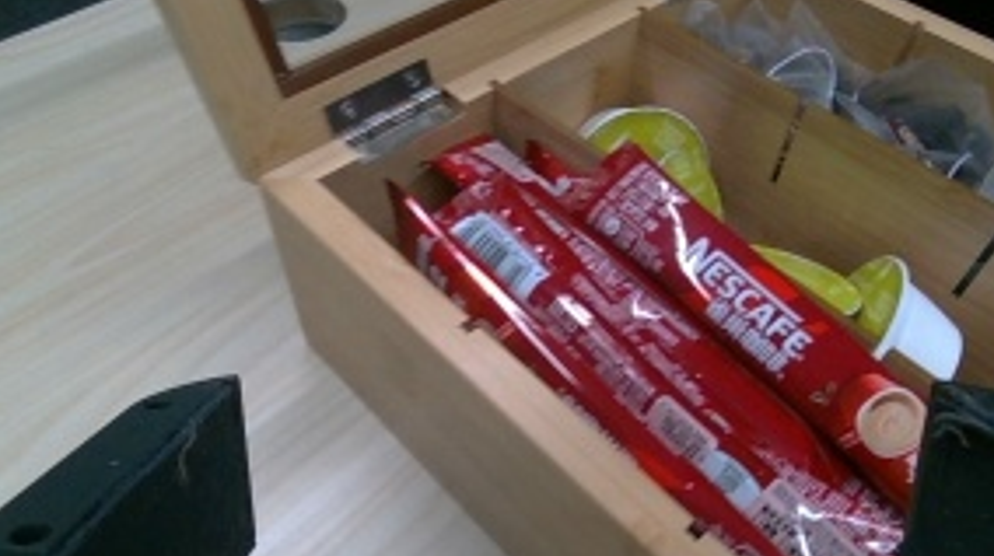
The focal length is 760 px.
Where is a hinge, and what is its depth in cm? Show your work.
Pixel: (400, 103)
Edges: (376, 81), (405, 138)
Size in the image = √((405 - 376)² + (138 - 81)²) = 64 px
Physical size ≈ 1.9 cm
Depth = focal length × physical size / size in the image = 760 × 1.9 / 64 = 22.6 cm
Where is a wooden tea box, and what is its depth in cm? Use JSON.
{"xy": [558, 43], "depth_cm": 25.6}
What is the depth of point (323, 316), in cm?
24.0
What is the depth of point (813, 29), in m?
0.277
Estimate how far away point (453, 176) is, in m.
0.227
